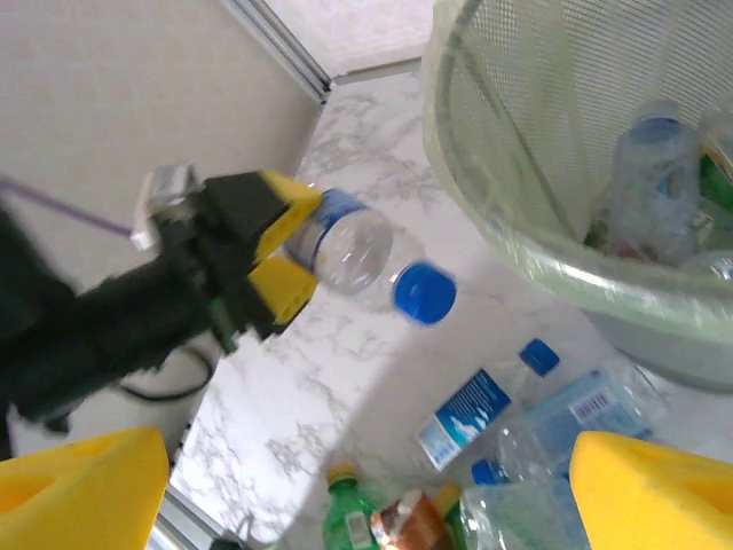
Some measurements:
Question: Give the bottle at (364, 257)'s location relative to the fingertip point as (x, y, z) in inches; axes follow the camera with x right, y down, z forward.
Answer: (-0.1, -1.9, 6.0)

